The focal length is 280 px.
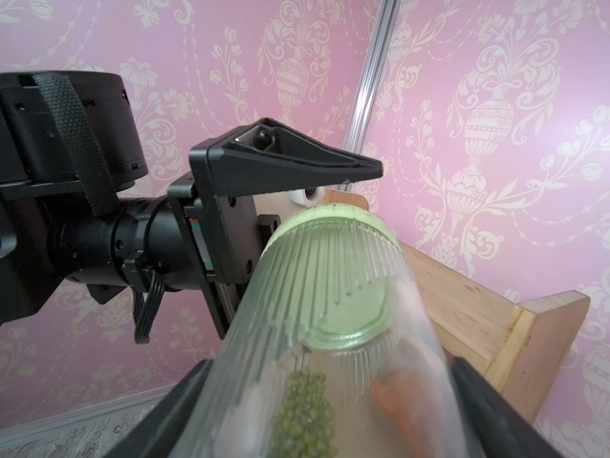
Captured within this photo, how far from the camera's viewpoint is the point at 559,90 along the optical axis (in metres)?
0.385

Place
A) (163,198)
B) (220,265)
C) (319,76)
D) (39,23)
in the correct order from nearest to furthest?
(220,265)
(163,198)
(39,23)
(319,76)

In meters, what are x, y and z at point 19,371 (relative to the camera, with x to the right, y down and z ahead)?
(-0.503, 0.233, 0.541)

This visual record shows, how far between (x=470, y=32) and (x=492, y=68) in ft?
0.308

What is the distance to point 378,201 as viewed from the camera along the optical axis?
0.678 m

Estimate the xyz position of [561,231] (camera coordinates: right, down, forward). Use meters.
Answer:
(0.382, 0.004, 0.379)

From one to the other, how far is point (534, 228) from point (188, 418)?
1.693 ft

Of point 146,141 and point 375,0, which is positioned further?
point 375,0

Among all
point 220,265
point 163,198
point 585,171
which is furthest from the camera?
point 585,171

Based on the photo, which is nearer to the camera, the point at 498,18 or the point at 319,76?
the point at 498,18

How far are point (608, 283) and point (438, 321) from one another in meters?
0.292

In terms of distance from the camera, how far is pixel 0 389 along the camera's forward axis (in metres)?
0.537

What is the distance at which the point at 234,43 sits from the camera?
52.9 cm

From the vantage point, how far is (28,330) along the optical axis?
1.730 ft

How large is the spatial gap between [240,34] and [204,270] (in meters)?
0.531

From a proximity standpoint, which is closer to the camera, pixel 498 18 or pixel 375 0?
pixel 498 18

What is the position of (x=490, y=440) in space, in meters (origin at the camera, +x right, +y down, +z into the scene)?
(0.048, 0.051, 0.069)

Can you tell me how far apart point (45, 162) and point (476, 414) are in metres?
0.214

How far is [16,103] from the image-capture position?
0.143 metres

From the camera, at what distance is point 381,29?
65.6cm

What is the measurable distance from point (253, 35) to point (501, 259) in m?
0.602

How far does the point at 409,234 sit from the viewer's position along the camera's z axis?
23.60 inches

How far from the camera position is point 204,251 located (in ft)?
0.486
